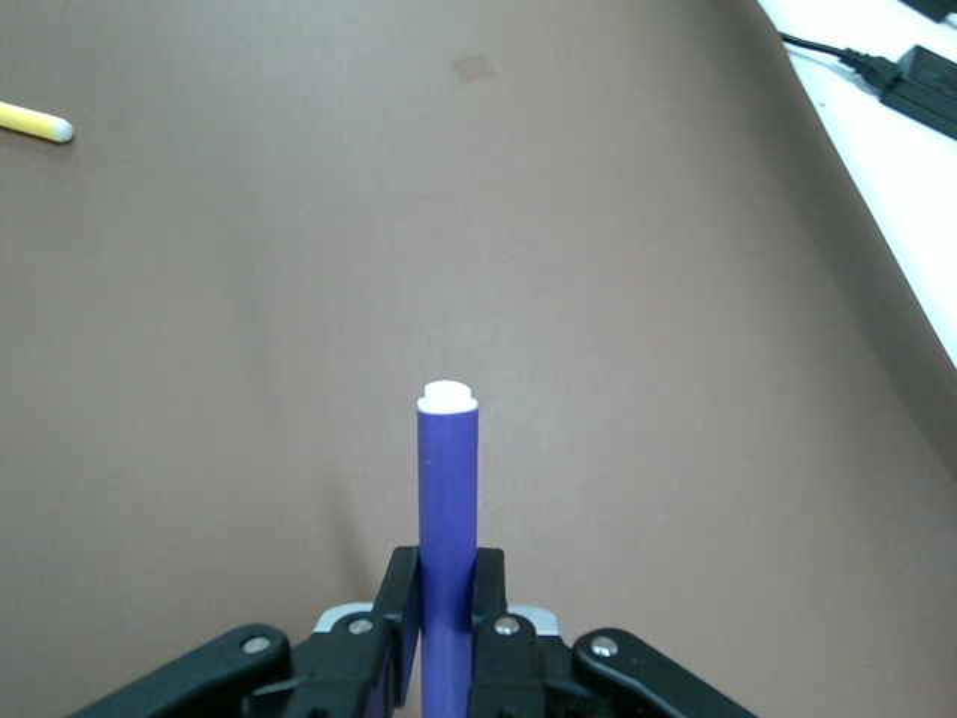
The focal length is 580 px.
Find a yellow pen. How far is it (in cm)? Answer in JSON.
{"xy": [35, 123], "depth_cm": 39.2}
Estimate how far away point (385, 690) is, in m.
0.117
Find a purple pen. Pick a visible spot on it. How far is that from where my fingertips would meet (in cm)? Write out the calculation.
Where the fingertips would meet: at (446, 584), depth ≈ 16.4 cm
Purple pen: at (446, 407), depth ≈ 13.9 cm
Forward = object depth − fingertip depth = 13.9 − 16.4 = -2.5 cm
Right of the fingertips ≈ 0.2 cm
Down from the fingertips ≈ -5.2 cm
Total distance = √(forward² + right² + down²) = √((-2.5)² + 0.2² + (-5.2)²) = 5.8 cm
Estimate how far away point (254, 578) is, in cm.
34.6
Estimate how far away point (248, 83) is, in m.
0.434
